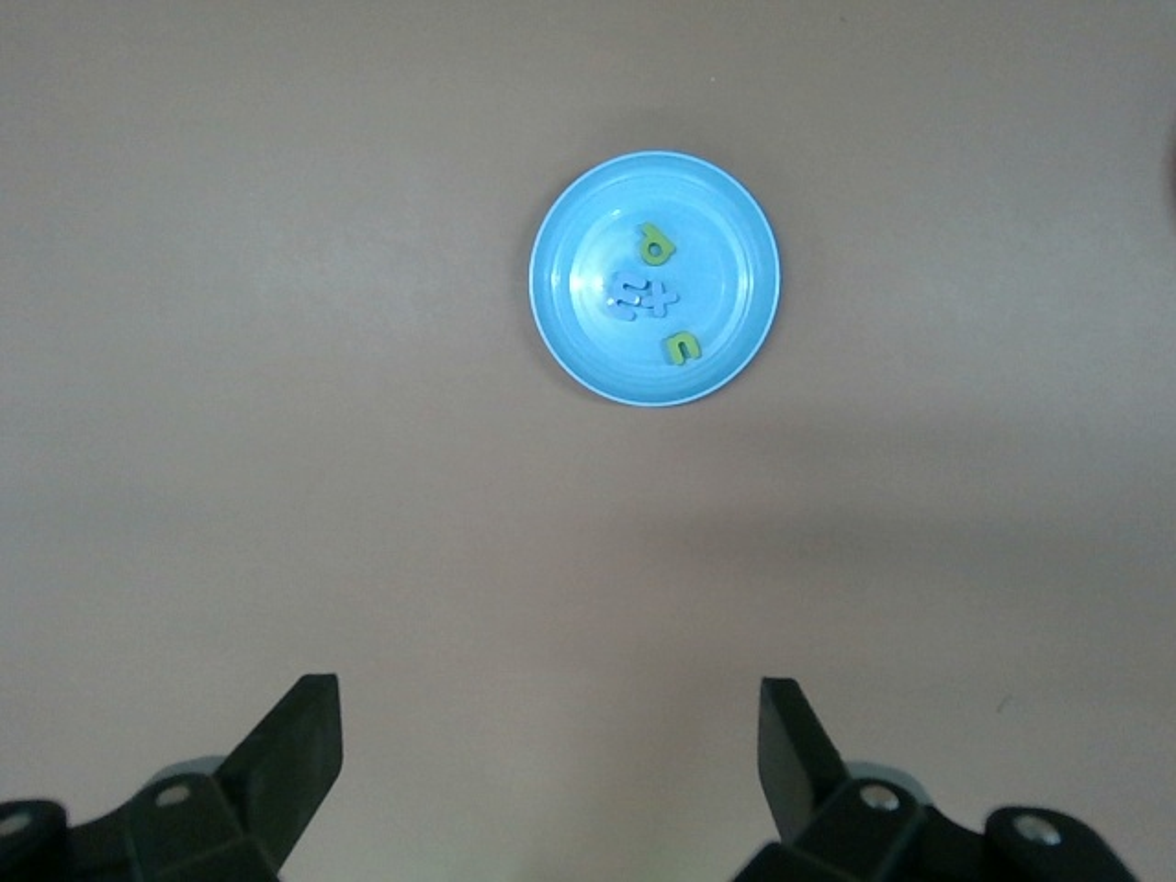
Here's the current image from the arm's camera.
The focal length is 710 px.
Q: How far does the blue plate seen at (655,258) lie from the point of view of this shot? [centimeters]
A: 58.0 cm
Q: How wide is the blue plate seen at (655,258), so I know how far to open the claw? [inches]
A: 7.9 in
